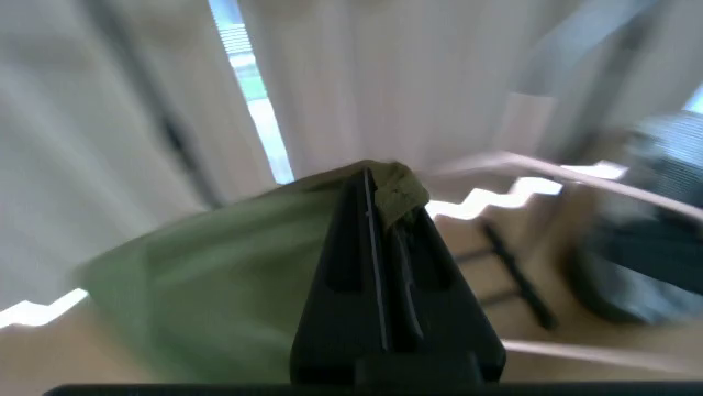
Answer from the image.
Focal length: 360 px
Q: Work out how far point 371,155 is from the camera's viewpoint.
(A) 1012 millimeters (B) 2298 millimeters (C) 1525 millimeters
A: A
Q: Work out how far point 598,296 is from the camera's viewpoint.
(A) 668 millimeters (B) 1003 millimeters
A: B
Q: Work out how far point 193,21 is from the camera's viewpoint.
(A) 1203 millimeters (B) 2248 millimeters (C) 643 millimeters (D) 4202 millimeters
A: C
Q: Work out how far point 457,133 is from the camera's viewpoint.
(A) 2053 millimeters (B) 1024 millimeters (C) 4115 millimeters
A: B
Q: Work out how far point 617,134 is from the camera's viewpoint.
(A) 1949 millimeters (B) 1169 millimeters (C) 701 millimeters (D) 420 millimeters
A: B
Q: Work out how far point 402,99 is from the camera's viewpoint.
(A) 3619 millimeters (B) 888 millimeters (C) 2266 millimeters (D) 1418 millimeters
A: B
